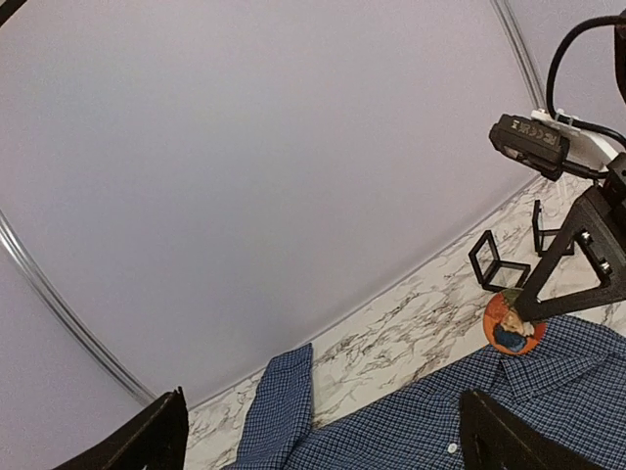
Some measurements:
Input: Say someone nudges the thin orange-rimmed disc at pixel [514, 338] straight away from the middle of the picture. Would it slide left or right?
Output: right
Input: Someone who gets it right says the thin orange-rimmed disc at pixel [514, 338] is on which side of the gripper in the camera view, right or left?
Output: right
